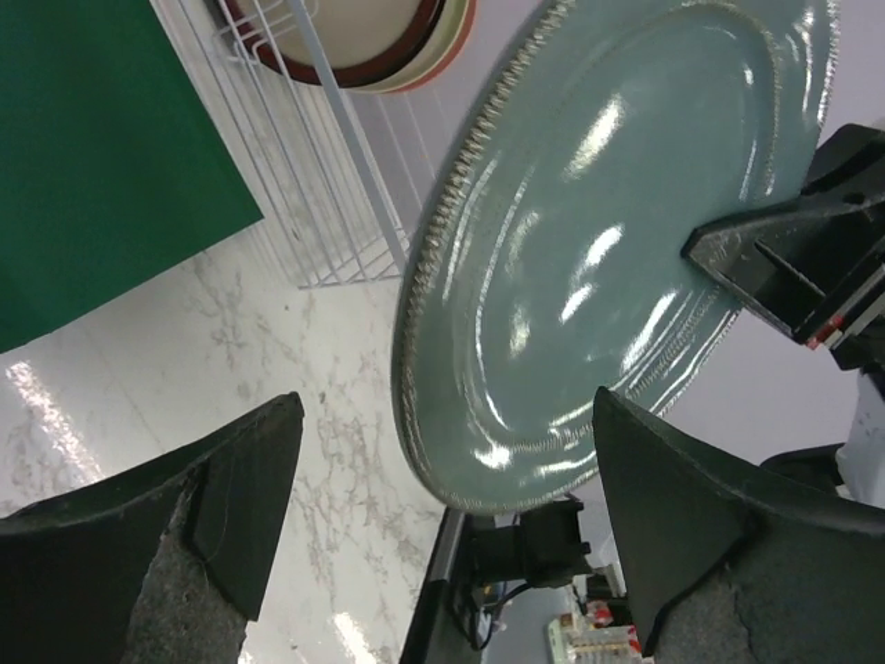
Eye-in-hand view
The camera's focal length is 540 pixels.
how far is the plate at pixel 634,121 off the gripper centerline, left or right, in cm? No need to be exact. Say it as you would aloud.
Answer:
six centimetres to the right
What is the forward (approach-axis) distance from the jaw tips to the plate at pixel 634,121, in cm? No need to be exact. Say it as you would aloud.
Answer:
eight centimetres
